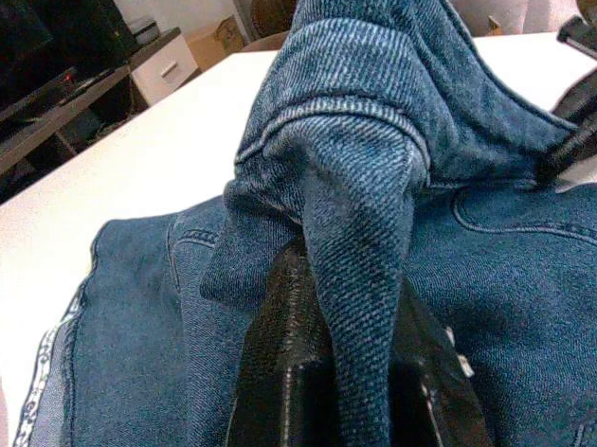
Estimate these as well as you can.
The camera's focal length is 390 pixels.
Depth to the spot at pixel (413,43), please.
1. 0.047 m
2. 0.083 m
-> 2
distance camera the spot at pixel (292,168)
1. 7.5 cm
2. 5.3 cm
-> 1
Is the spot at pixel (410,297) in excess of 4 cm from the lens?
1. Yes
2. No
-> 1
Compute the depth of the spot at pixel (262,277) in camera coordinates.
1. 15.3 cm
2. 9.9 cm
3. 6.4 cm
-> 2
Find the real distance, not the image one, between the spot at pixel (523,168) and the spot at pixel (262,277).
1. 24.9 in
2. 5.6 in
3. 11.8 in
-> 2
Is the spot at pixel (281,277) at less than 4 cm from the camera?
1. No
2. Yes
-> 1
